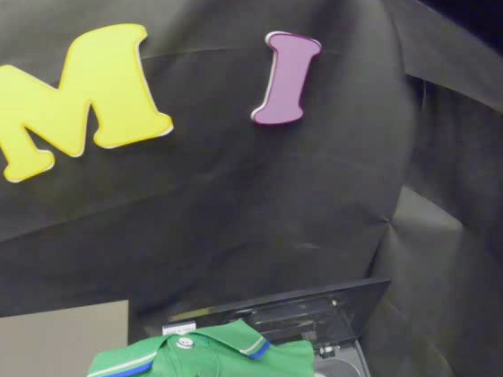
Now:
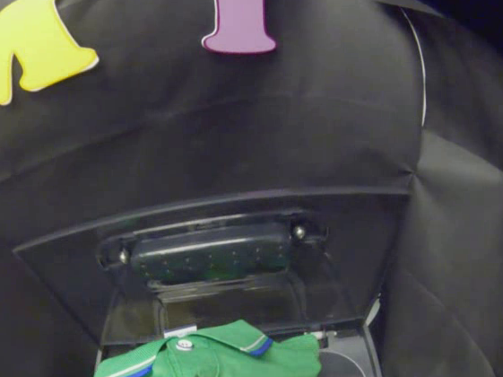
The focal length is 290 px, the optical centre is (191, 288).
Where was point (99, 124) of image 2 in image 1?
[154, 182]
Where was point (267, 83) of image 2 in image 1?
[288, 146]
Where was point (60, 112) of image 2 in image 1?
[121, 167]
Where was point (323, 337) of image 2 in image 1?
[331, 350]
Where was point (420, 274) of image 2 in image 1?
[388, 294]
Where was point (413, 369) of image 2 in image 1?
[386, 363]
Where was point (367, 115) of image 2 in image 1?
[360, 179]
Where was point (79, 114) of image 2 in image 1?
[138, 173]
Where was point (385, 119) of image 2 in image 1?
[374, 183]
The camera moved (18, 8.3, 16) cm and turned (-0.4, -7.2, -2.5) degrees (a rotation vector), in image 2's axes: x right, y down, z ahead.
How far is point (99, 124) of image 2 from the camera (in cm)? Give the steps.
Match in image 1: (154, 182)
Lens distortion: too large to triangulate
Depth by eye ≈ 44.4 cm
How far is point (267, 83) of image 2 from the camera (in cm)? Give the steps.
Match in image 1: (288, 146)
Lens distortion: too large to triangulate
Depth by eye ≈ 40.1 cm
